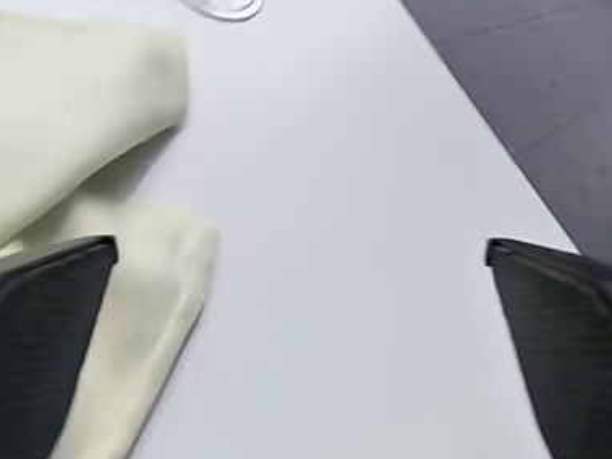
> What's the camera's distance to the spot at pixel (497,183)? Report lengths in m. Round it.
0.32
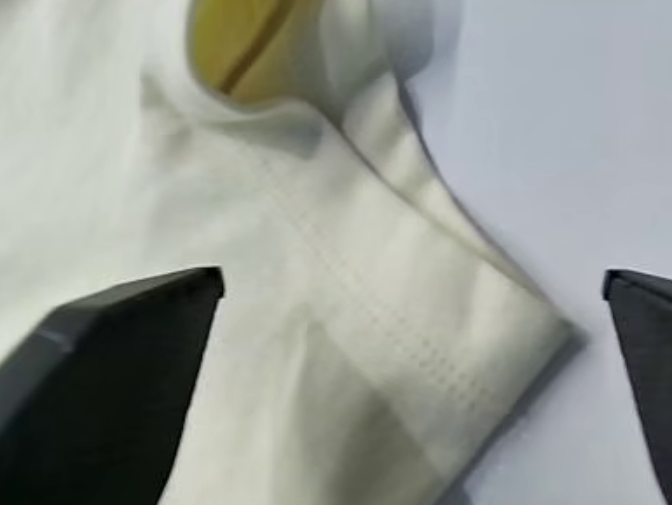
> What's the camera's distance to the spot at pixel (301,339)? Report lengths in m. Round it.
0.12
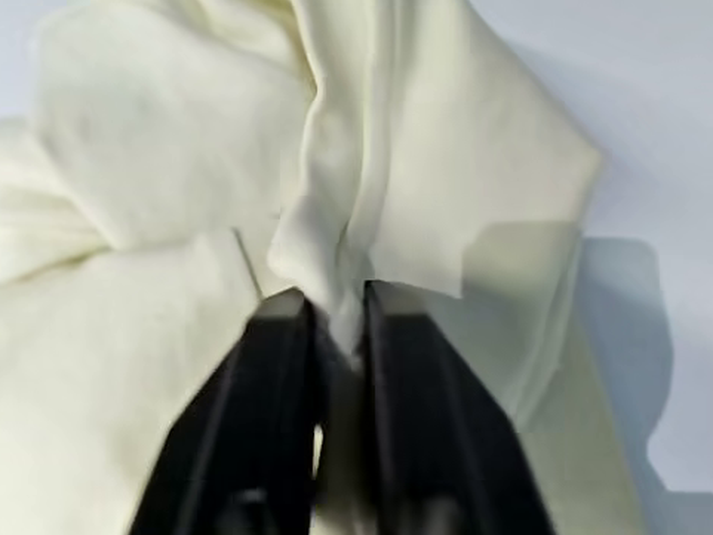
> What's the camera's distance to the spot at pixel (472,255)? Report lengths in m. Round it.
0.11
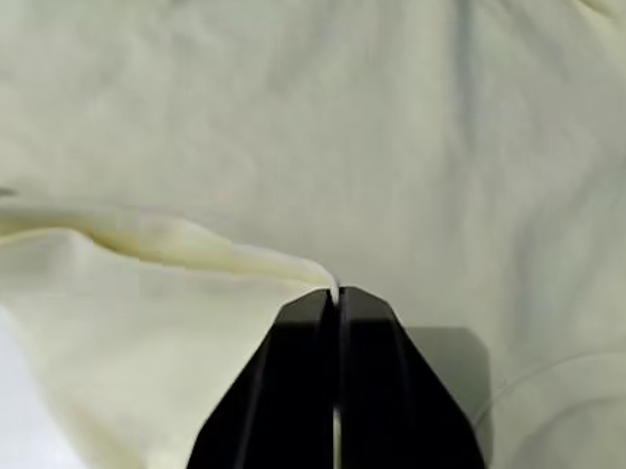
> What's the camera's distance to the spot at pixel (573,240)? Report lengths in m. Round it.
0.18
